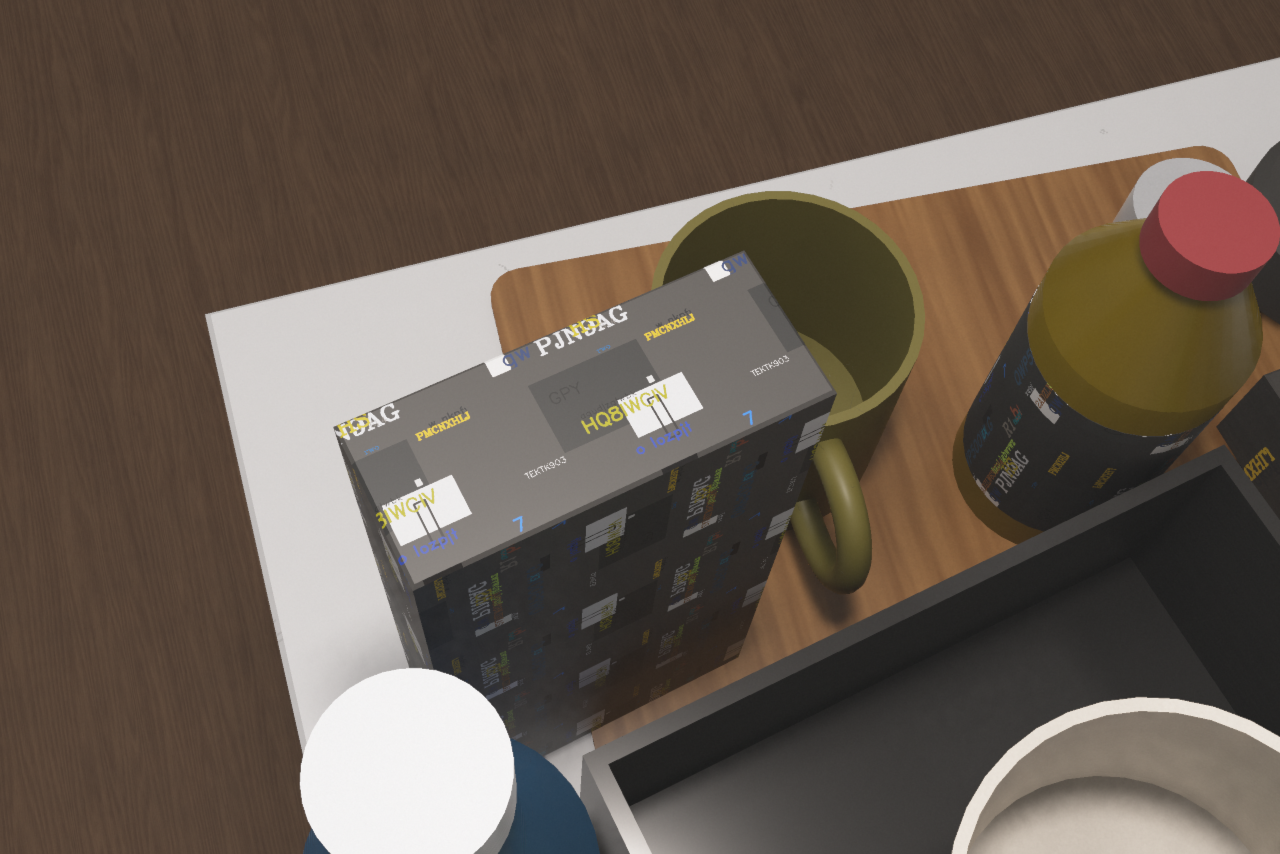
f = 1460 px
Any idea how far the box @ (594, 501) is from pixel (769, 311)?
56 mm.
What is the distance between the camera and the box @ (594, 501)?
278 mm.
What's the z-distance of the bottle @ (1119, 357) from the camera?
379 mm.
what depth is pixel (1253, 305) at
381 mm.
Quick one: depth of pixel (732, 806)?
430 mm.
